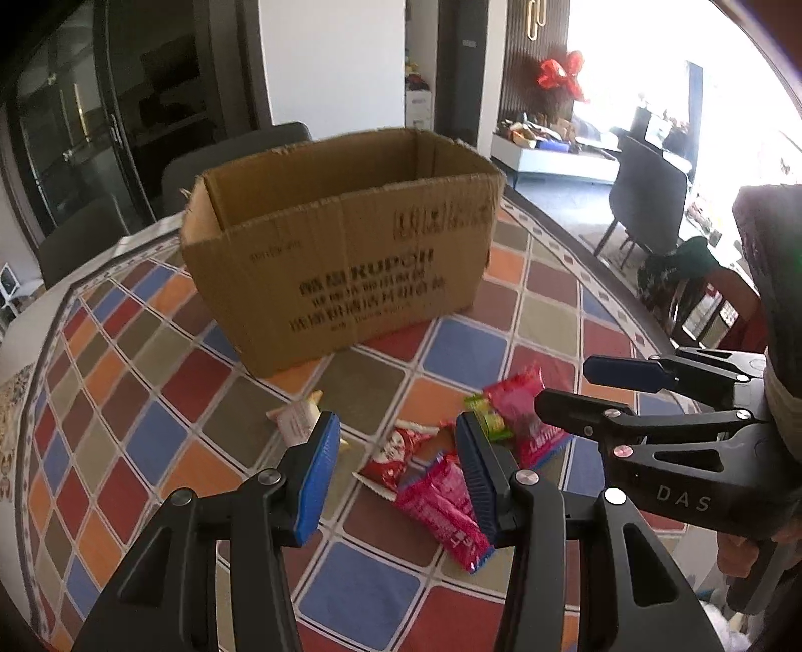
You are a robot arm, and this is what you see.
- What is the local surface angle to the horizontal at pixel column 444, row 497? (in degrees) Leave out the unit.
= 8
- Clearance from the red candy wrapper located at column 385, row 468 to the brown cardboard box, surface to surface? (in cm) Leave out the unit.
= 7.9
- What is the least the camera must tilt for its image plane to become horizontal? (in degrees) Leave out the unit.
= 40
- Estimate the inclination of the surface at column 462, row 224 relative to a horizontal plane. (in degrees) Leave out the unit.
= 88
